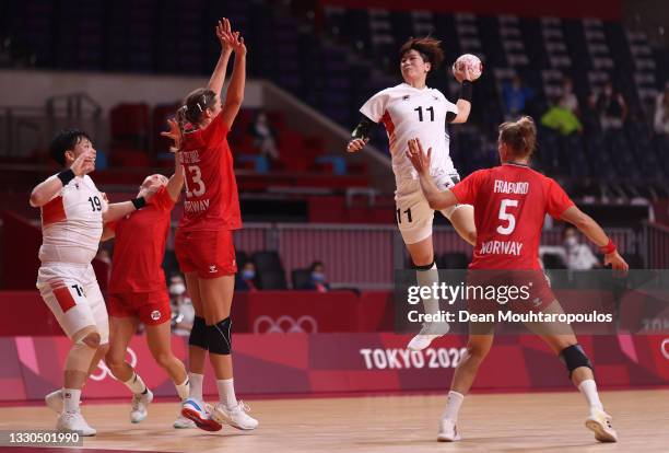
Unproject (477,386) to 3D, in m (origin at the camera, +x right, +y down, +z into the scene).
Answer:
(1.82, 2.04, 16.72)

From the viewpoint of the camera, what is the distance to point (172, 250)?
20094 millimetres

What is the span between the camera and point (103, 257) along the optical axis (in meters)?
18.4

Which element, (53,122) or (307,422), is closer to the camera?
(307,422)

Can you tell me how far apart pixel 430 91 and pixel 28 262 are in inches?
387

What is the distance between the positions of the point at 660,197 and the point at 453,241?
551cm

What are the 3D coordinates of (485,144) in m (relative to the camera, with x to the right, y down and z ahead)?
(3.07, -1.65, 26.61)

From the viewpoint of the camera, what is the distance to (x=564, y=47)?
31750 mm

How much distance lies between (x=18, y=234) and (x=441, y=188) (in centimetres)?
1040

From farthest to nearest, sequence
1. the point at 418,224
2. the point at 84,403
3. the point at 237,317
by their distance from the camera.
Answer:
the point at 237,317, the point at 84,403, the point at 418,224

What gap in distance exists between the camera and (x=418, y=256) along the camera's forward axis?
1137cm

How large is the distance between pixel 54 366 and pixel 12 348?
0.52 metres

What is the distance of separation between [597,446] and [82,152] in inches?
175

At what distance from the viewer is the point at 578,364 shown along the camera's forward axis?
9391 millimetres

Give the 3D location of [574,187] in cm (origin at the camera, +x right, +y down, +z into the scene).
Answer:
(452, -73, 2473)

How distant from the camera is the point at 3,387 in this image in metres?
15.0

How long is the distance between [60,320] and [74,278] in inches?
13.6

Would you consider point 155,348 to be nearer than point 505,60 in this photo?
Yes

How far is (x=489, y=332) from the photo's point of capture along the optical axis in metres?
9.43

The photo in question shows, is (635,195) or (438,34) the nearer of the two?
(635,195)

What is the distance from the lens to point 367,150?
2662 centimetres

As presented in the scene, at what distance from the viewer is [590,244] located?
880 inches

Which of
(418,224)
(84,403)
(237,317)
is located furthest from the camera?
(237,317)
